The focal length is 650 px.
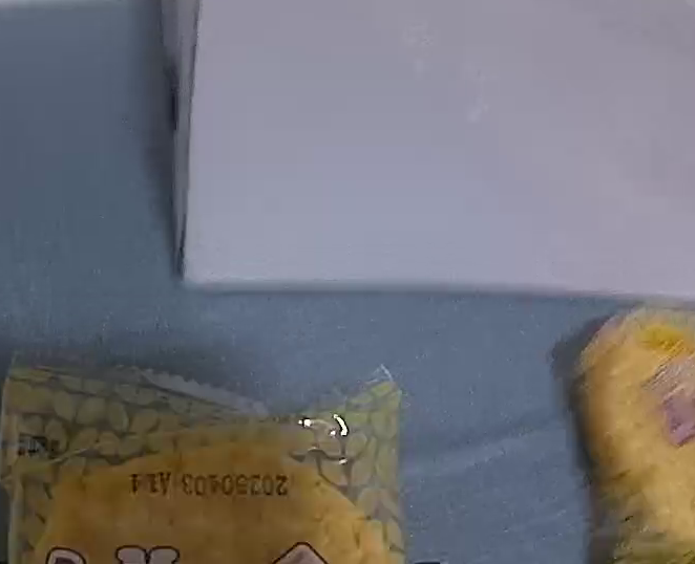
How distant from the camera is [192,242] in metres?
0.171

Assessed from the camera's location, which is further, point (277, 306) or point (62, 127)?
point (62, 127)

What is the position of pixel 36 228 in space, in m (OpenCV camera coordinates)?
(-0.098, -0.020, 0.189)

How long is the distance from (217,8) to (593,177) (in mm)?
115

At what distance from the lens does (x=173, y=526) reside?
4.01 inches

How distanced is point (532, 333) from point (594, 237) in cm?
3.8

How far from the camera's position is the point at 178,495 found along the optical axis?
106mm

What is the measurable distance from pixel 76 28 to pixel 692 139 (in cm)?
27.5

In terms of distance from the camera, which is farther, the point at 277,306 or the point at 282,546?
the point at 277,306

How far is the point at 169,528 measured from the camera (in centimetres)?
10.1

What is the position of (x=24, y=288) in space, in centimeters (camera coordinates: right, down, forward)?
(-9.3, 0.0, 17.2)

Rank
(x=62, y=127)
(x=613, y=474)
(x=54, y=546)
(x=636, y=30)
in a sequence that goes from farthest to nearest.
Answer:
(x=62, y=127)
(x=613, y=474)
(x=636, y=30)
(x=54, y=546)

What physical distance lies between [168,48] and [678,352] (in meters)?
0.247

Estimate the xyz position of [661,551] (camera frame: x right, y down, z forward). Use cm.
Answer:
(8.8, 6.6, 14.9)

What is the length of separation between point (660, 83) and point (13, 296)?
191 mm

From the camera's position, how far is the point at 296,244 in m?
0.179

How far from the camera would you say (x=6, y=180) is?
0.203 m

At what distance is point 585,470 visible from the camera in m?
0.176

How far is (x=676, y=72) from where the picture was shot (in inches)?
6.03

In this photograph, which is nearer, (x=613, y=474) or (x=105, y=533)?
(x=105, y=533)

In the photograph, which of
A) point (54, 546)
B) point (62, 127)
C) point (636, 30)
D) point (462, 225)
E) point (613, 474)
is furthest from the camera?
point (62, 127)

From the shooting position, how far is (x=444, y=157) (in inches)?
6.49

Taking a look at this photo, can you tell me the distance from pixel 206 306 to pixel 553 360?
11.1cm
